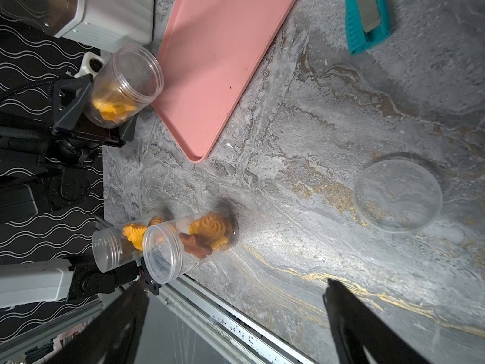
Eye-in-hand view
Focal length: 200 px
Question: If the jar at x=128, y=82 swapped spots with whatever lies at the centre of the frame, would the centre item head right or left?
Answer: Left.

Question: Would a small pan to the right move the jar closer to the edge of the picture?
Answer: Yes.

